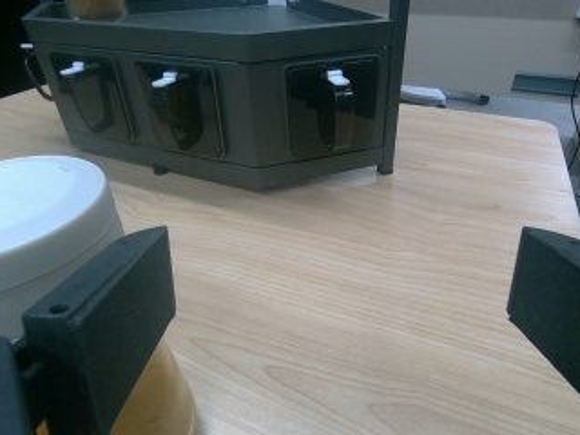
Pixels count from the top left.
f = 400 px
Would you say the jar seen at (13, 245) lies more than 20 centimeters from where the camera is? Return JSON. Answer: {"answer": false}
Would you say pixel (579, 29) lies more than 280 centimeters from where the camera is? Return JSON. Answer: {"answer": false}
Would you say pixel (537, 93) lies more than 79 centimeters from where the camera is? Return JSON. Answer: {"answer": true}
Would you say pixel (149, 202) lies more than 50 centimeters from where the camera is? Return JSON. Answer: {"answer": false}
